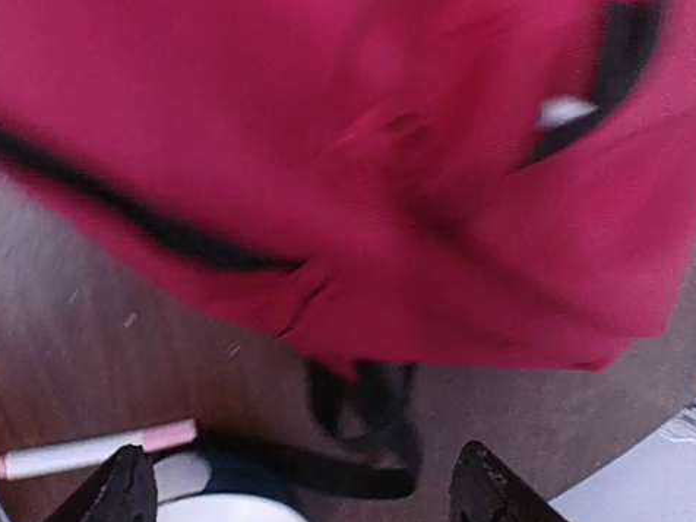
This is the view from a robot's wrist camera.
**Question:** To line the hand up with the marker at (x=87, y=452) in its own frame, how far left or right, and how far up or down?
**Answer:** It's 119 mm to the left and 136 mm down.

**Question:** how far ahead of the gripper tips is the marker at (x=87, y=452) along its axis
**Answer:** Something like 102 mm.

